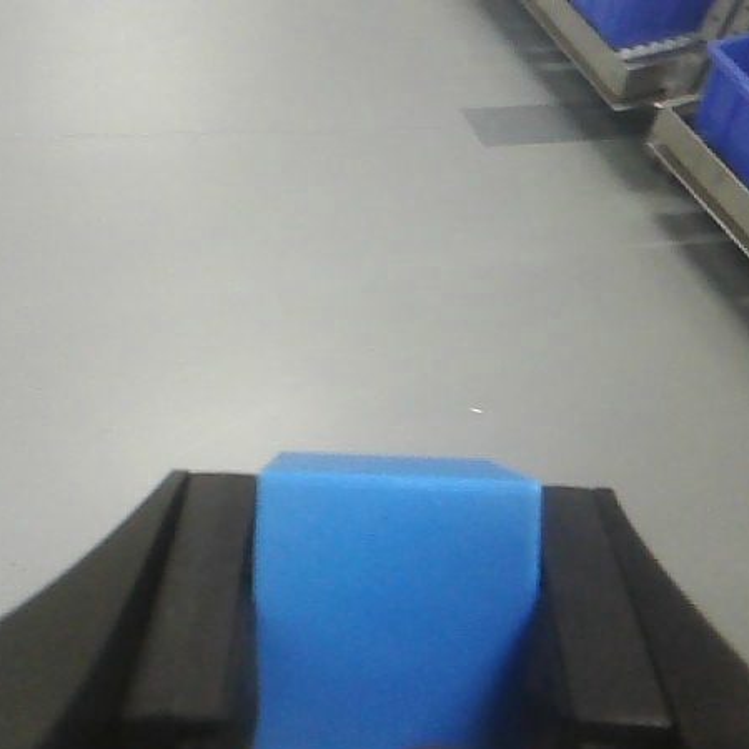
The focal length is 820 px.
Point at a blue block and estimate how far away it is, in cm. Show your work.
Pixel: (398, 610)
Opposite edges: (257, 608), (530, 617)
Span in the image = sqrt((530 - 257)^2 + (617 - 608)^2) = 273 px
Physical span ≈ 3.8 cm
Depth = focal length * physical span / span in the image = 820 * 3.8 / 273 = 11.4 cm
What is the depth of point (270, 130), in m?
1.676
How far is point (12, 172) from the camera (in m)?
1.464
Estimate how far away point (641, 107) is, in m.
1.933
